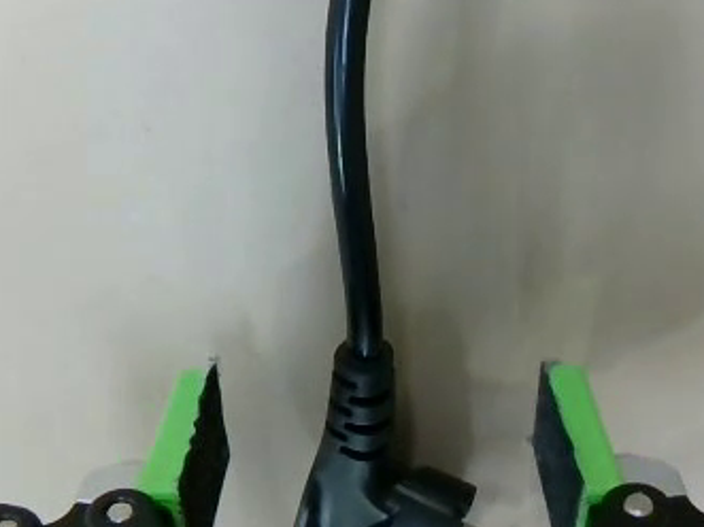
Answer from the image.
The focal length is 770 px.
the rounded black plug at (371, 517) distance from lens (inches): 6
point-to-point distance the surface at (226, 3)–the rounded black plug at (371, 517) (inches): 4
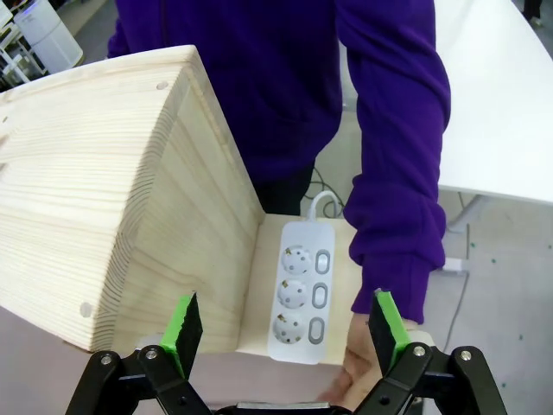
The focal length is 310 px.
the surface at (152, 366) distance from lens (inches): 3
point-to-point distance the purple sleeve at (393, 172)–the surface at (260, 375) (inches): 13
